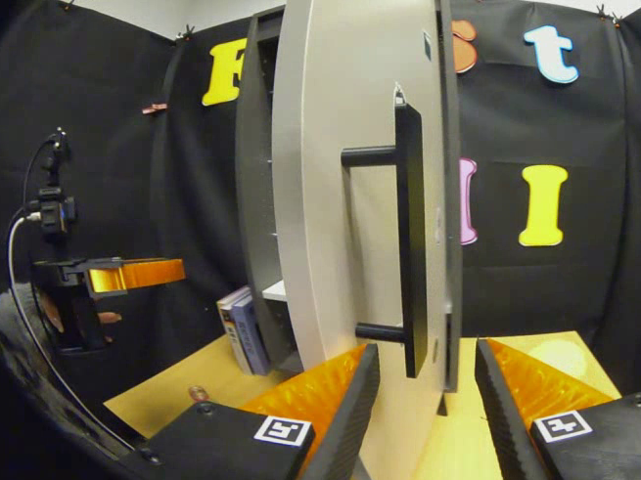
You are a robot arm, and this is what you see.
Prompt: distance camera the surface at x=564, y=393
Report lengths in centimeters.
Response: Its depth is about 7.0 centimeters.

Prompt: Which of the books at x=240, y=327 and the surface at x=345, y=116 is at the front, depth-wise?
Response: The nearer one is the surface at x=345, y=116.

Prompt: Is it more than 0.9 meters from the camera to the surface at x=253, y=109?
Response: No.

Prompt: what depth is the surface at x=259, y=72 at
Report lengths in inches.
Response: That's 21.7 inches.

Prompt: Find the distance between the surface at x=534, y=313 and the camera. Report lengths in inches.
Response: About 33.6 inches.

